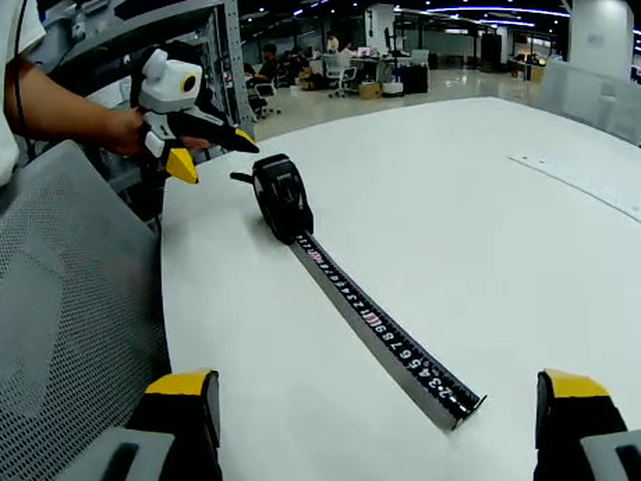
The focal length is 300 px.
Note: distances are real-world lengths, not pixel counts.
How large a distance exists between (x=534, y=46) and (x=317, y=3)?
4755 millimetres

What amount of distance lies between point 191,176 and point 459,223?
30.0 cm

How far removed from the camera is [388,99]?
3959mm

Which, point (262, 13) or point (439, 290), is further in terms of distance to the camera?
point (262, 13)

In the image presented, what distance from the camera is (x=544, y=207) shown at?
31.1 cm

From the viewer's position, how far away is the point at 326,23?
503.2 cm

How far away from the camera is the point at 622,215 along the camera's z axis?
0.264m

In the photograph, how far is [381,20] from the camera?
187.23 inches

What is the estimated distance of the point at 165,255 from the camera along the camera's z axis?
1.161ft

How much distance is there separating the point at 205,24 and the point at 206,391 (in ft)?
5.583

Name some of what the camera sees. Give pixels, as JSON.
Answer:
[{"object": "grey mesh chair", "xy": [38, 299]}]

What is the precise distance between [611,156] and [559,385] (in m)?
0.746

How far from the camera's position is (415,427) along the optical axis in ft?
0.503

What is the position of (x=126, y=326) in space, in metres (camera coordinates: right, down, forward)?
(-0.195, 0.083, 0.236)

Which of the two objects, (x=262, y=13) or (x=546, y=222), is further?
(x=262, y=13)

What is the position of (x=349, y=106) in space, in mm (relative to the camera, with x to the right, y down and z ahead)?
(350, -1865, 3812)

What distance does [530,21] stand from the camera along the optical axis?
12.304 feet

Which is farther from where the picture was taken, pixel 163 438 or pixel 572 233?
pixel 572 233
